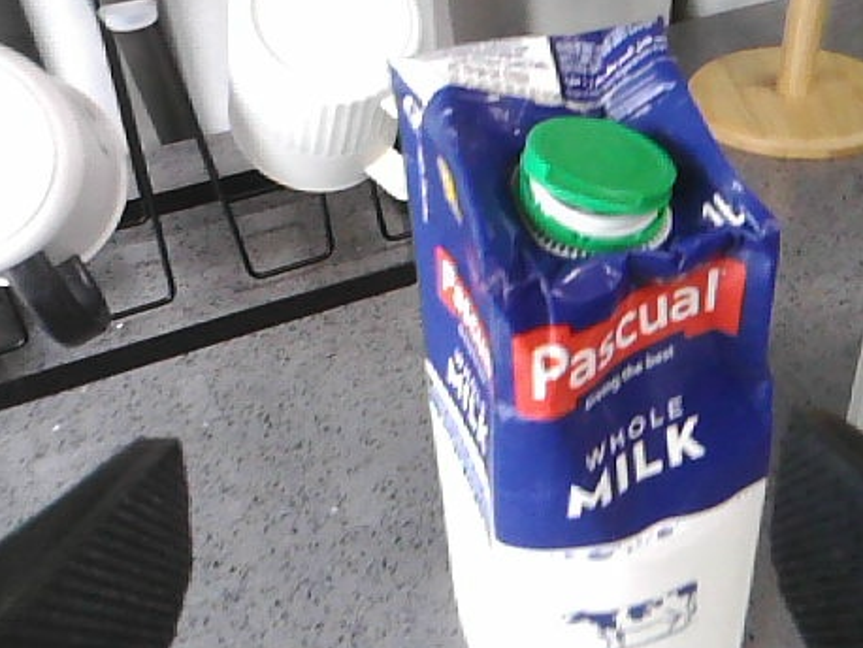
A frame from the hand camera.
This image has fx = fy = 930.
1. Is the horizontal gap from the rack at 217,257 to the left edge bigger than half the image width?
No
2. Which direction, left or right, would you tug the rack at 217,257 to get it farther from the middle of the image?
Left
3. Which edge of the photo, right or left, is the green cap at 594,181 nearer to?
Right
